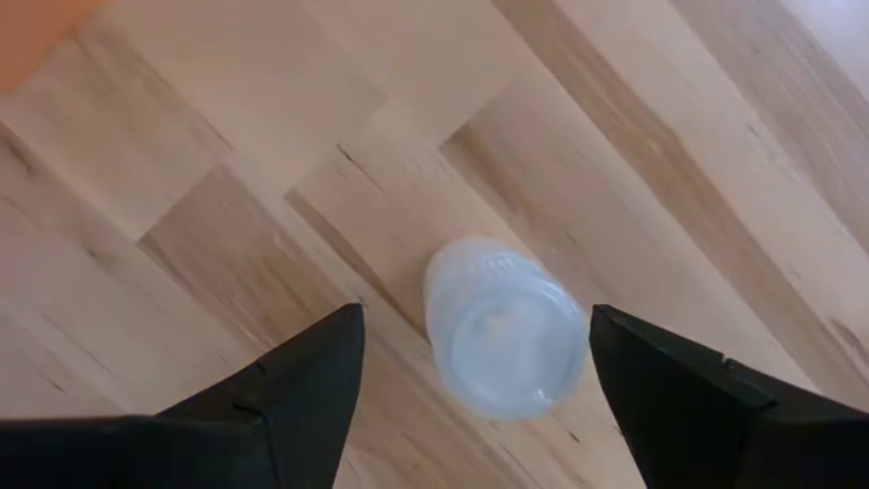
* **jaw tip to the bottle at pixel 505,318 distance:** 2.4 cm
